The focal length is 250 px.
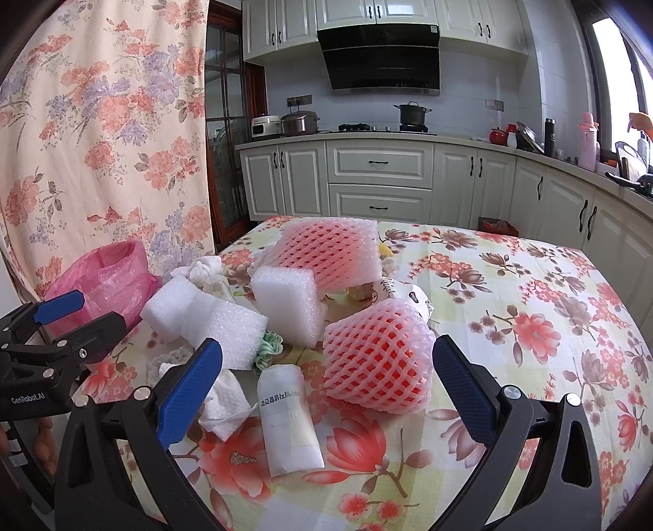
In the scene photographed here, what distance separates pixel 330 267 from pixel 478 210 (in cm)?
166.0

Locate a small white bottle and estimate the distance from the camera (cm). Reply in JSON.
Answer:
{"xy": [288, 421], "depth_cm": 15.7}

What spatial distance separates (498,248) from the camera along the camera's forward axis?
408 mm

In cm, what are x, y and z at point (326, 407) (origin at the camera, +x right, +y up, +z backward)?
(-0.1, -11.6, -19.2)

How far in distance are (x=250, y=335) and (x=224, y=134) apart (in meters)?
2.312

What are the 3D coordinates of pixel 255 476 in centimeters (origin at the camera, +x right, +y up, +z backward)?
(-5.5, -15.6, -13.7)

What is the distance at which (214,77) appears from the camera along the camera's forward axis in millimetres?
1547

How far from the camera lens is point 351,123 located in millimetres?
1931

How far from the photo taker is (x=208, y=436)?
165 mm

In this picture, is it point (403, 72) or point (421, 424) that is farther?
point (403, 72)

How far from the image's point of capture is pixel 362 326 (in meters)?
0.185

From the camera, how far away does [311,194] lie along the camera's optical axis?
1856 millimetres

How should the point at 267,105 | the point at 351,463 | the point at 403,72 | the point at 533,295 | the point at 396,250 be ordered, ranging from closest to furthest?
the point at 351,463 → the point at 533,295 → the point at 396,250 → the point at 403,72 → the point at 267,105

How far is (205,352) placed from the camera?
9.5 centimetres

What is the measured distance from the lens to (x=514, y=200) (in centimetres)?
128.7

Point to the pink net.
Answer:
(378, 355)

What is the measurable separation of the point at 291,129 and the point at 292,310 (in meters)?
1.923

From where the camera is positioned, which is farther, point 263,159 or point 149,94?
point 263,159

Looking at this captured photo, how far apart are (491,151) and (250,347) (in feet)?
5.724
